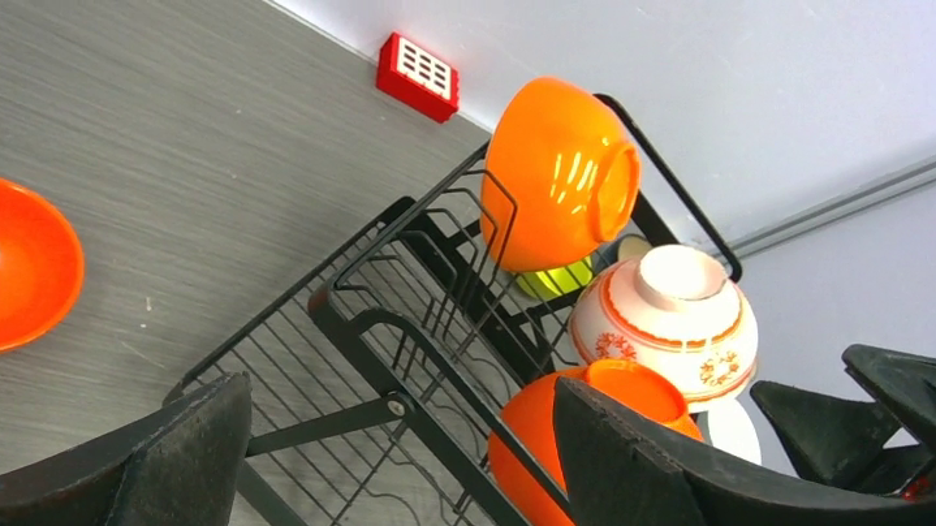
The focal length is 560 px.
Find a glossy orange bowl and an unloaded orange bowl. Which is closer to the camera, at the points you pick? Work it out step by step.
Glossy orange bowl: pixel (561, 152), depth ≈ 29.3 cm
Unloaded orange bowl: pixel (622, 378), depth ≈ 26.6 cm
Compare the depths: 26.6 < 29.3
Closer to the camera: unloaded orange bowl
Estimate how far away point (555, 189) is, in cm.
29.4
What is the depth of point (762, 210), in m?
0.896
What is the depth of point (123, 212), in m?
0.431
